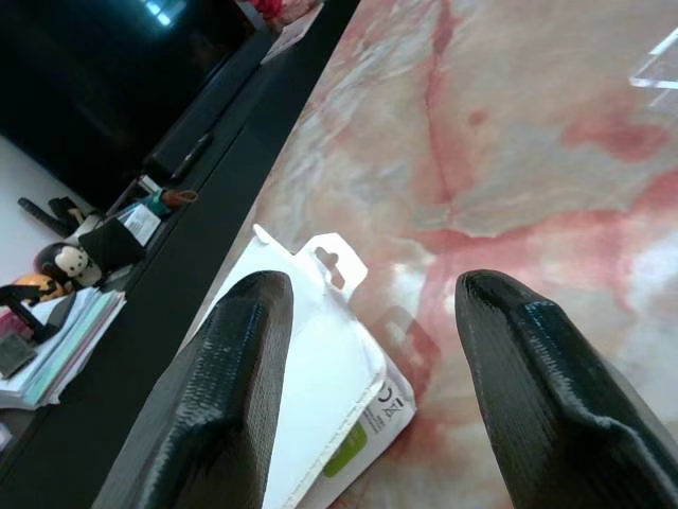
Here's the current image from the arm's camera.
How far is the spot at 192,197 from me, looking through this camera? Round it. Close to 1.02 m.
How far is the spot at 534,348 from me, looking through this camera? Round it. Close to 0.07 m.
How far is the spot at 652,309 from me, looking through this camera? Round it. Close to 0.13 m.
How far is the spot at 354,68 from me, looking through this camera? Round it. Close to 0.43 m.
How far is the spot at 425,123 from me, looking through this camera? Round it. Close to 0.28 m.
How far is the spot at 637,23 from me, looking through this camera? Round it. Close to 0.21 m.
